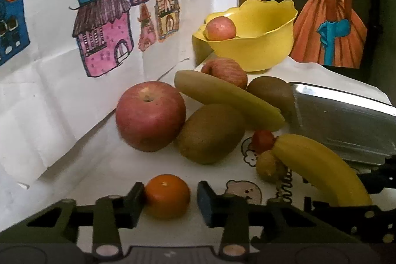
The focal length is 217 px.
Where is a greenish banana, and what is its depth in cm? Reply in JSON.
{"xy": [227, 102], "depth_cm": 21.3}
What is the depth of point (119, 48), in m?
0.195
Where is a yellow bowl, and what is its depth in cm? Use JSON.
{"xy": [256, 49], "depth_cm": 32.4}
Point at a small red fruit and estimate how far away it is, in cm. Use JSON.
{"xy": [263, 138], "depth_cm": 19.5}
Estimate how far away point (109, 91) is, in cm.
19.4
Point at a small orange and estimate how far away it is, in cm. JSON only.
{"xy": [167, 195], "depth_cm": 13.2}
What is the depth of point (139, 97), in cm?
18.9
